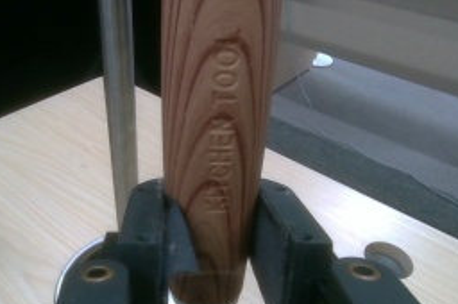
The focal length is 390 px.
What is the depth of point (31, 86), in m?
1.354
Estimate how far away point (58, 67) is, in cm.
141.3
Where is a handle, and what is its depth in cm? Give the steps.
Pixel: (222, 102)
Edge pixels: (163, 137), (263, 137)
Size in the image = 263 - 163 = 100 px
True size ~ 2.3 cm
Depth = focal length * true size / size in the image = 390 * 2.3 / 100 = 9.0 cm
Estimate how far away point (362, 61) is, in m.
1.601
